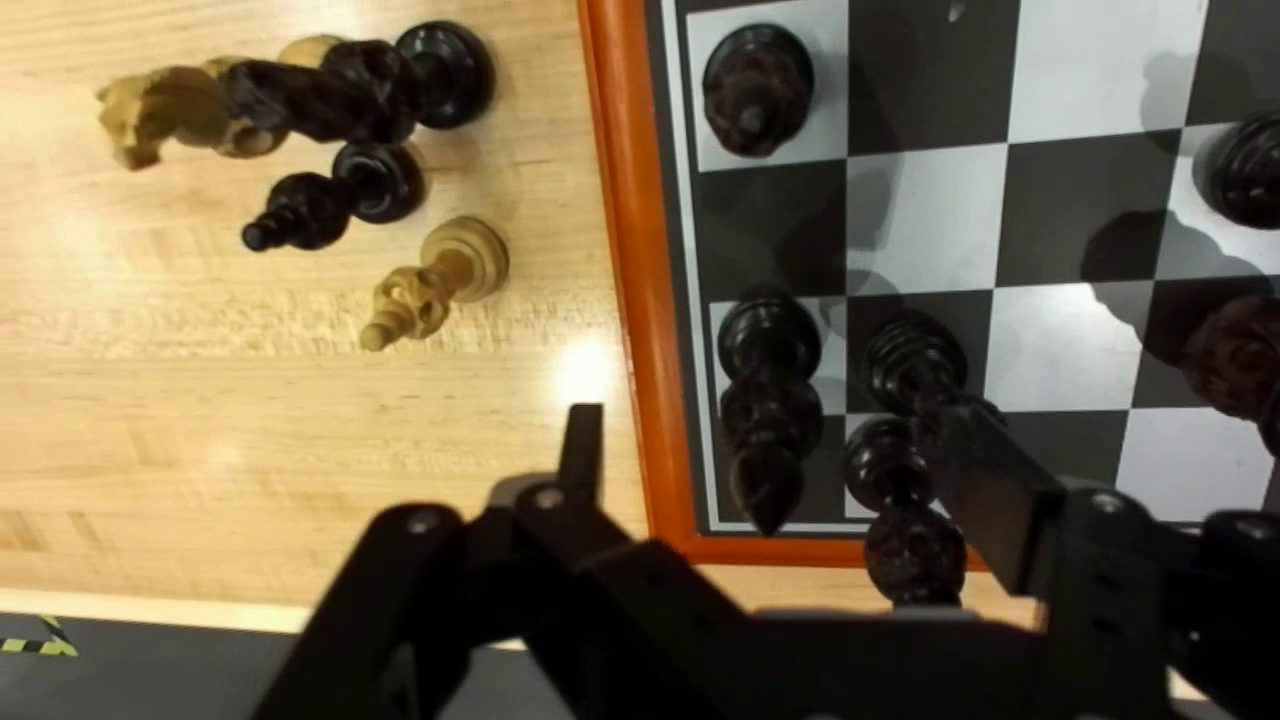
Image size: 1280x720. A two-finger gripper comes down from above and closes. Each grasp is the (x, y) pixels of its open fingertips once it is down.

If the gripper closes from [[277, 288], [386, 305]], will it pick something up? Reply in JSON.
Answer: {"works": false, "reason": "misses"}

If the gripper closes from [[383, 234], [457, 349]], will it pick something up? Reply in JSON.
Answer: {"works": true}

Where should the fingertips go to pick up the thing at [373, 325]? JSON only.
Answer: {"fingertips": [[404, 186], [446, 383]]}

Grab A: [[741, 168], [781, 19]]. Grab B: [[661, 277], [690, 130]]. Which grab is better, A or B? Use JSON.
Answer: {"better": "A", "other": "finger_hits_object"}

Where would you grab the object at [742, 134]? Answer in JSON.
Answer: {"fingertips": [[668, 49], [850, 145]]}

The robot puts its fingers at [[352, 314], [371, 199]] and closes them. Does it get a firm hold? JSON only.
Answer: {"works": false, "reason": "slips"}

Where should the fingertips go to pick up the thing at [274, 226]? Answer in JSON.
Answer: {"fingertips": [[296, 255], [351, 143]]}

